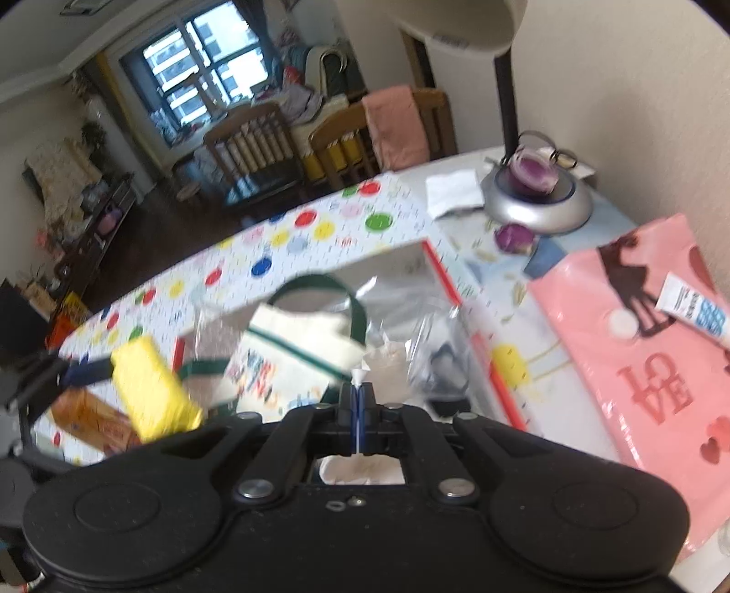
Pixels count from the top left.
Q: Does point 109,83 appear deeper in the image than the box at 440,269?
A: yes
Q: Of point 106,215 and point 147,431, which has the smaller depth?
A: Of point 106,215 and point 147,431, the shallower in depth is point 147,431.
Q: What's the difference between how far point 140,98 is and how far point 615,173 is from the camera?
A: Behind point 615,173, at a greater camera distance, sits point 140,98, by 280.7 centimeters.
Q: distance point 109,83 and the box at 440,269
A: The box at 440,269 lies at a distance from point 109,83 of about 501.0 centimeters.
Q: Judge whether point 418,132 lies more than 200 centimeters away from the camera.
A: no
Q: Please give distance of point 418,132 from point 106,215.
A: The direct distance between point 418,132 and point 106,215 works out to 358.9 centimeters.
